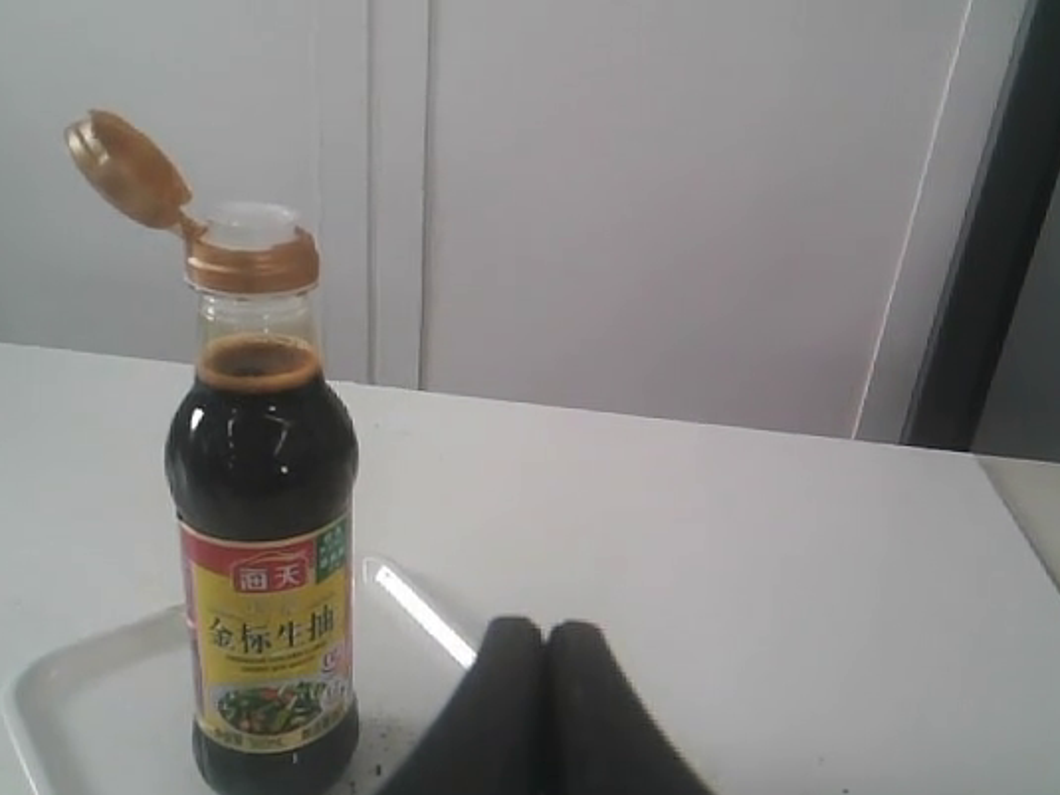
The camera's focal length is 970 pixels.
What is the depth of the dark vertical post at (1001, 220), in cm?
91.6
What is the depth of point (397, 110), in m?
1.054
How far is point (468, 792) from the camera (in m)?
0.078
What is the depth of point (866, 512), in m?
0.647
